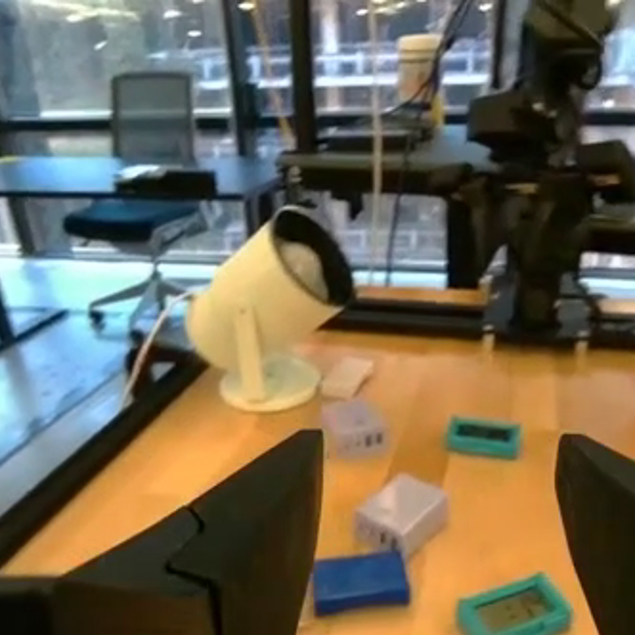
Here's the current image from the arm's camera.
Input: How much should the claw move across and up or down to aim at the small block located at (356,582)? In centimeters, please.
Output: left 2.6 and down 21.5
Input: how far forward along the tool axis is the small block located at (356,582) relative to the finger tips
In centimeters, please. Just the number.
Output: 22.0
